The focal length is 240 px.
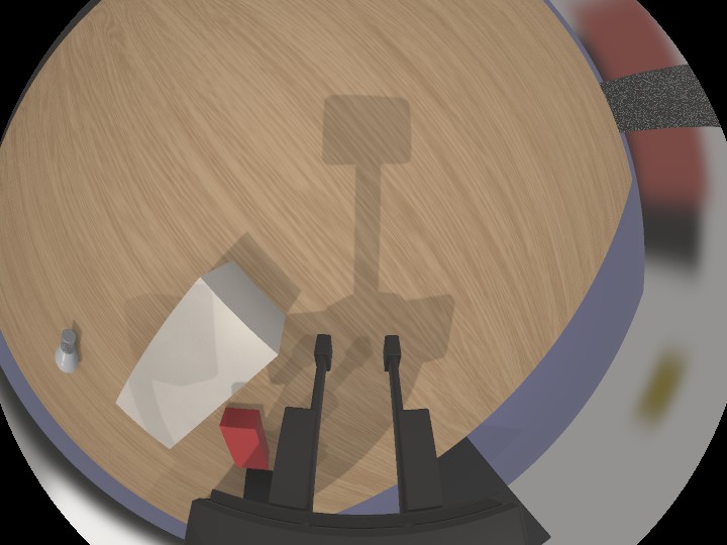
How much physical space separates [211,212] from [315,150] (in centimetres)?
7.4

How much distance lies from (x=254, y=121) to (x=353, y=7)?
13.5 centimetres

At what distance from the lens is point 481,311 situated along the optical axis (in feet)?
0.598

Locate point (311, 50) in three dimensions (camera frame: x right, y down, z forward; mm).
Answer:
(-36, -154, 114)

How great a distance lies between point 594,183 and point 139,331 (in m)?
0.519

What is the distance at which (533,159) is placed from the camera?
6.70 inches

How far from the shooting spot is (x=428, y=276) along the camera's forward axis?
164 millimetres

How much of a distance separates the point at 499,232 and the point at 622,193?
393 mm

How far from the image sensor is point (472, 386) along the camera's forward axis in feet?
0.654

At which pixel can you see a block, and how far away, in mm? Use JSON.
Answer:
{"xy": [245, 437], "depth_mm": 132}

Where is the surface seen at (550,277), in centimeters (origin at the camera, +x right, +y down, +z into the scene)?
(19.9, 0.5, 20.1)

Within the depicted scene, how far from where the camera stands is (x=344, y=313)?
15.5 centimetres

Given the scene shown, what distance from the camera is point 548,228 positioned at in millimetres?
188

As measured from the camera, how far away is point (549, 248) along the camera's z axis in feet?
0.634

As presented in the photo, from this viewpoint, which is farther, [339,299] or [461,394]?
[461,394]

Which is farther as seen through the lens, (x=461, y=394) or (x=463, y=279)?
(x=461, y=394)

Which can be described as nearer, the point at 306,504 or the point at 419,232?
the point at 306,504

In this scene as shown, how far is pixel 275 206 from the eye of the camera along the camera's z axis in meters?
0.132
